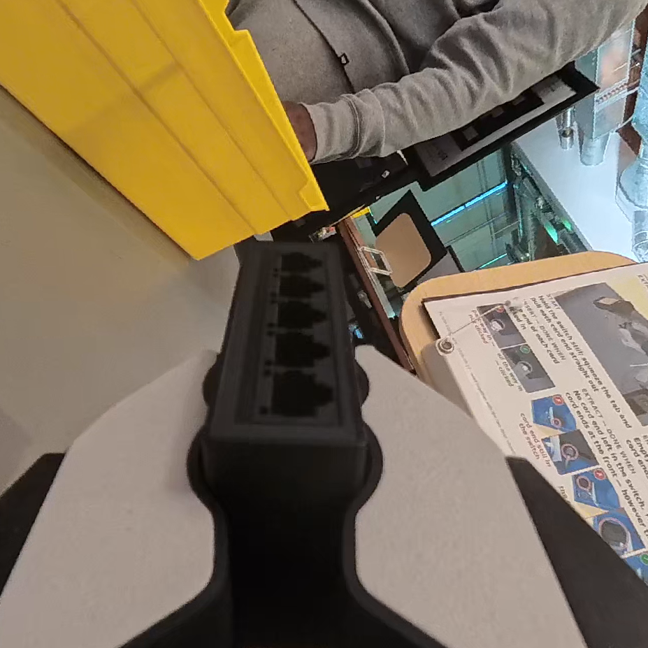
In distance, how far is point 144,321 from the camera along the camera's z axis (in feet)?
0.96

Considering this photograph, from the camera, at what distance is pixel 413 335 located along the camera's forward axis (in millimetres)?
435

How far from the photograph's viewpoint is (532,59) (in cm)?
95.2

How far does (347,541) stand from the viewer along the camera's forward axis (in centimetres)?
7.5

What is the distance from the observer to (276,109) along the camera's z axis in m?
0.46

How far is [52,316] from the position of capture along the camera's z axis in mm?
221

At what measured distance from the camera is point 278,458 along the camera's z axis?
8.0cm

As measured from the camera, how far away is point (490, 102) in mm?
953
